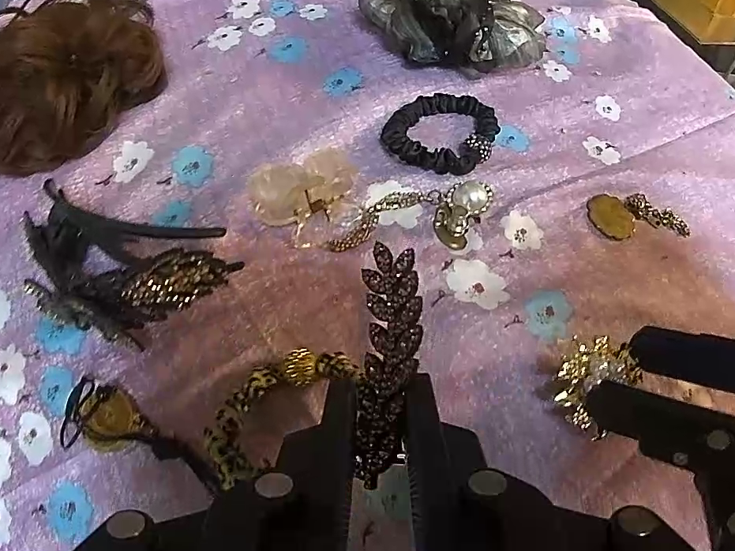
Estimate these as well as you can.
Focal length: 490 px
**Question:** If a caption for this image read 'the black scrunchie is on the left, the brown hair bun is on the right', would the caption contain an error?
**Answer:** yes

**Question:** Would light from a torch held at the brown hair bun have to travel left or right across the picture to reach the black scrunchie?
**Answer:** right

